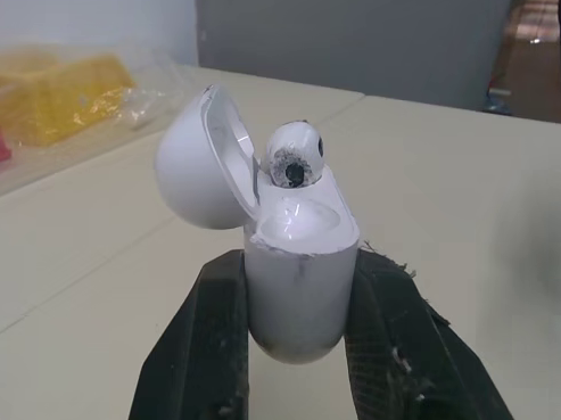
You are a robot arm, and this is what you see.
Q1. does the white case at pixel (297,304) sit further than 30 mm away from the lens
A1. Yes.

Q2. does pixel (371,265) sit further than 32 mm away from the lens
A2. Yes.

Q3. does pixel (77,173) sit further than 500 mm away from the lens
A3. No.

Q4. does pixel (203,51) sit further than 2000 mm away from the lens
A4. No.

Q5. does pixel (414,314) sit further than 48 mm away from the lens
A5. Yes.

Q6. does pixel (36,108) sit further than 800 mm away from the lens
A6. No.

